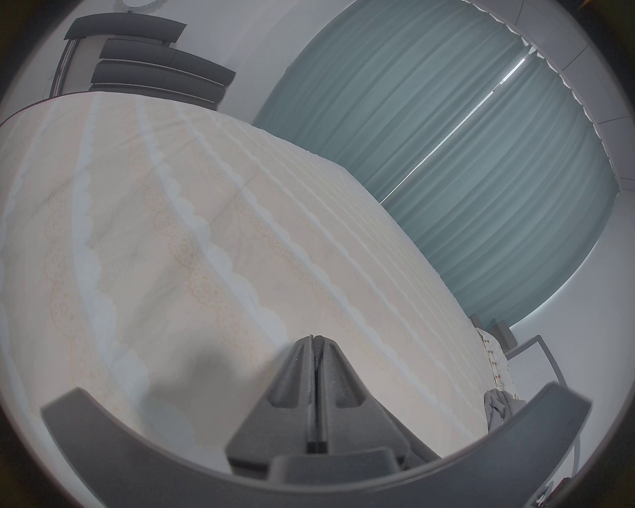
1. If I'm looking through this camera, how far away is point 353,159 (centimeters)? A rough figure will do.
Approx. 130 cm.
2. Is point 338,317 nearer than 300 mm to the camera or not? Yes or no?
Yes.
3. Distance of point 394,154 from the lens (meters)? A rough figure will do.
Approx. 1.14 m.
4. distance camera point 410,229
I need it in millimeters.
Approx. 1237 mm.
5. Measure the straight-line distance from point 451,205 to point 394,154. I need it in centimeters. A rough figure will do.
Approx. 58 cm.
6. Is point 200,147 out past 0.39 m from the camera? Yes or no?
No.
